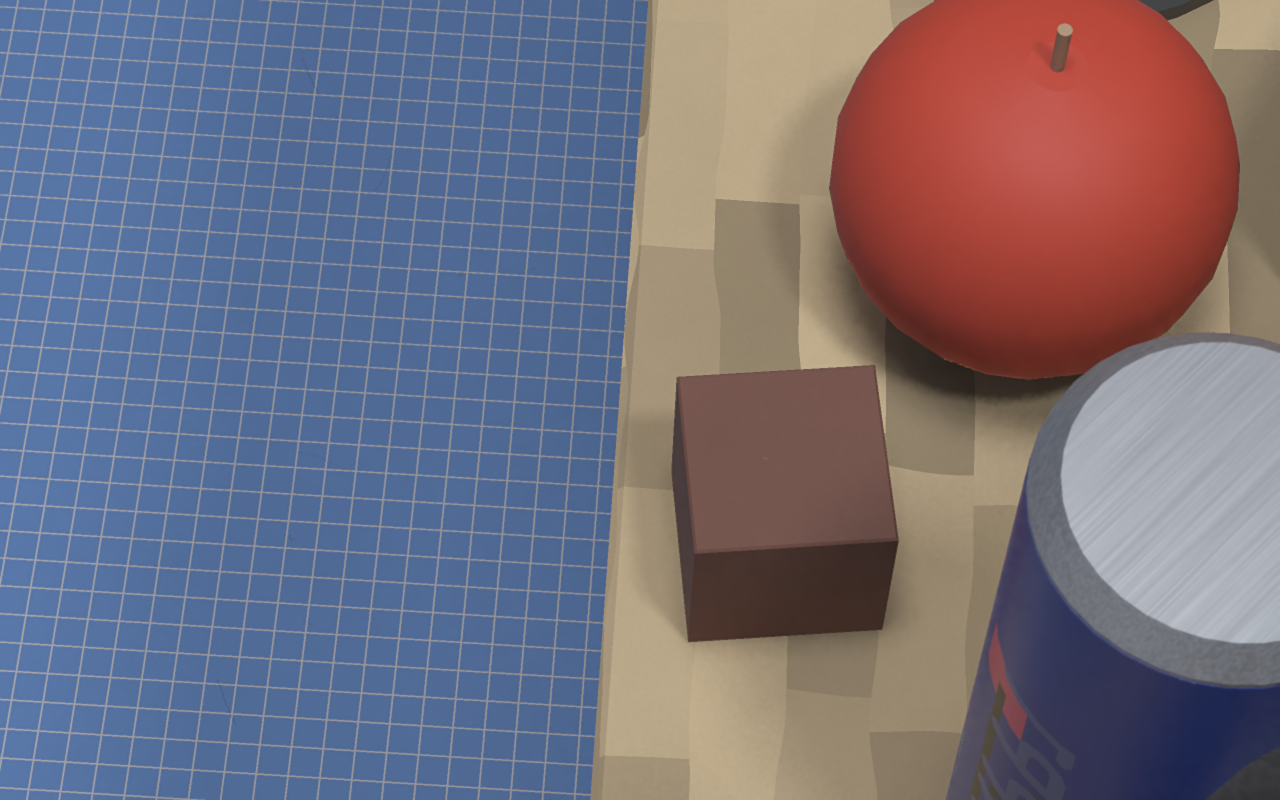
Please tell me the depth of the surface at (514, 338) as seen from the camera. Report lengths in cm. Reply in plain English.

Measured from the camera, the surface at (514, 338) is 158.9 cm away.

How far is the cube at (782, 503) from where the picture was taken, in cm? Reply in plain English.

The distance between the lens and the cube at (782, 503) is 54.9 cm.

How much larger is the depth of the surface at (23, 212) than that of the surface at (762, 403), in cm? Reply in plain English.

With the surface at (762, 403) set to zero depth, the surface at (23, 212) sits at 106.1 cm.

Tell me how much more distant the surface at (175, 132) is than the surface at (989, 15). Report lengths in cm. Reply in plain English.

Taking the surface at (989, 15) as the reference, the surface at (175, 132) is farther away by 108.1 cm.

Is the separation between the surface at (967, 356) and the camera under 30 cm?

no

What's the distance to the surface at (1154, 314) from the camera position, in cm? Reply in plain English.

The depth of the surface at (1154, 314) is 56.5 cm.

